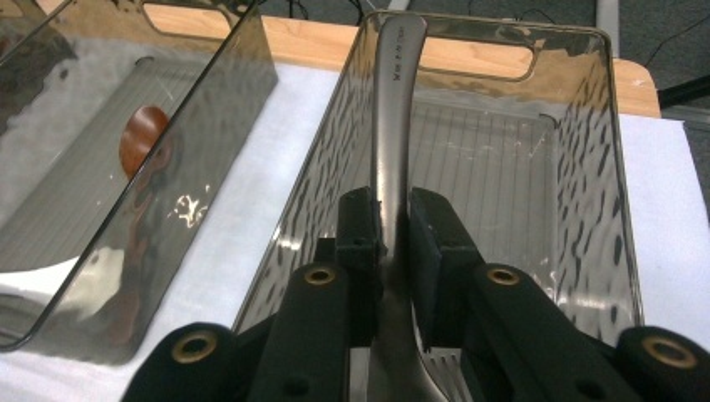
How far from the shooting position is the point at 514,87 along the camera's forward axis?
28.0 cm

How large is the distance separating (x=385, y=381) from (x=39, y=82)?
1.112 ft

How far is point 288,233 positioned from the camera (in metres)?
0.179

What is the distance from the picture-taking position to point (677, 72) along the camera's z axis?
1.157 meters

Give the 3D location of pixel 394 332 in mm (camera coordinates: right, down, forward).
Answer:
(10, 32, 88)

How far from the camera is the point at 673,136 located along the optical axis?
0.276 metres

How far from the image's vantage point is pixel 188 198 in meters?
0.237

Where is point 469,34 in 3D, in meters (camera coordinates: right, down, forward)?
(0.079, -0.114, 0.248)

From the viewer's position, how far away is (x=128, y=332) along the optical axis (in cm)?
20.7

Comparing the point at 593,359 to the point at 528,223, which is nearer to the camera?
the point at 593,359

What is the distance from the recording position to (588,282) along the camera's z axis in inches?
7.24

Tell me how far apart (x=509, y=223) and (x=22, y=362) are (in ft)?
1.042

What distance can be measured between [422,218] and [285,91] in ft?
0.889

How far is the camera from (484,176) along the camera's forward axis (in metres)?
0.265

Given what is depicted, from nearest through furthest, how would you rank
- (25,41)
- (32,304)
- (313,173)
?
(313,173) → (32,304) → (25,41)

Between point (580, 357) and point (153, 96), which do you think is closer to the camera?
point (580, 357)

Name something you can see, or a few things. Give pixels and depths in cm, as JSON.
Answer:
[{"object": "metal fork", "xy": [394, 101], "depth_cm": 10.8}, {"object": "bin", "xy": [586, 168], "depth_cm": 21.4}]

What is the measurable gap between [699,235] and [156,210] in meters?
0.340
